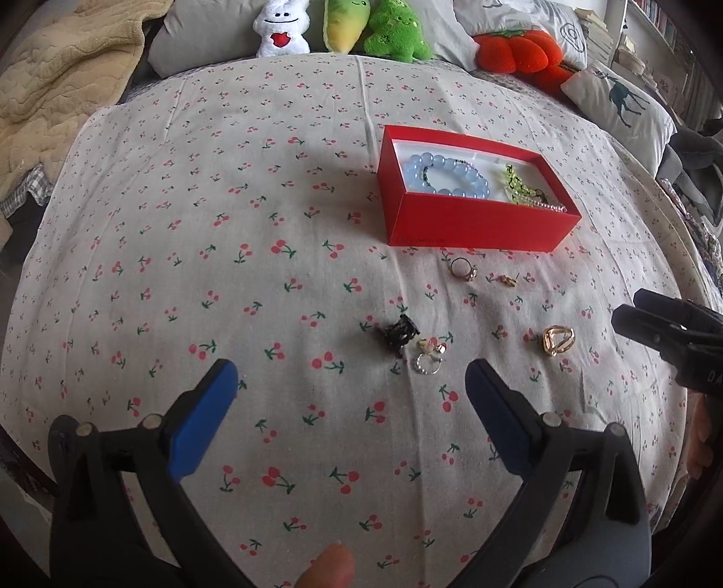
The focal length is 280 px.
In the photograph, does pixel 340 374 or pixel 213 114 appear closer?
pixel 340 374

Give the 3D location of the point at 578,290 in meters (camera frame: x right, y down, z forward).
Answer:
(0.216, 0.005, 0.197)

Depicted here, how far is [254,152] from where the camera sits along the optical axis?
25.8 centimetres

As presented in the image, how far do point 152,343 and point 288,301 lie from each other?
10.2 centimetres

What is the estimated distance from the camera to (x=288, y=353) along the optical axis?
0.16 meters

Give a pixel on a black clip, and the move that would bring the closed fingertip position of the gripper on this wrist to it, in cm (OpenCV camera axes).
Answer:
[399, 334], offset (2.9, -0.6, 2.7)

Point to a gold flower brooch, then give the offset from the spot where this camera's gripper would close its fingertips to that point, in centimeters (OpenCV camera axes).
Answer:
(558, 340), offset (16.9, 1.1, 4.4)

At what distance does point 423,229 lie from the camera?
0.20 m

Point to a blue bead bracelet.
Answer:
[448,174]

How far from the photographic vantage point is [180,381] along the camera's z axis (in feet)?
0.47

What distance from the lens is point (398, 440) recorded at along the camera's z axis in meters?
0.14

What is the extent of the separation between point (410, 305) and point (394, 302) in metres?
0.01

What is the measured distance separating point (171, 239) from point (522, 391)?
0.29 metres

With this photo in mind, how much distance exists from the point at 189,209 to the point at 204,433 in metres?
0.21

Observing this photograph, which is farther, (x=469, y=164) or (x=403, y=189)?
(x=469, y=164)

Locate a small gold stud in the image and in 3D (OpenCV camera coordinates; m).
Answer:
(507, 281), at (0.129, -0.003, 0.201)

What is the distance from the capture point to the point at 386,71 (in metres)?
0.35

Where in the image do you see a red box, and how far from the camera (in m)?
(475, 226), 0.196 m

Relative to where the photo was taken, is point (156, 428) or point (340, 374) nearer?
point (156, 428)

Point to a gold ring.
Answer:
(463, 268)

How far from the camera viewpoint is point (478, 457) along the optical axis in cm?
12.8

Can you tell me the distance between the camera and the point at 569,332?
167 mm

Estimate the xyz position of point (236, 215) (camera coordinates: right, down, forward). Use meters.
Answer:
(-0.093, -0.057, 0.210)
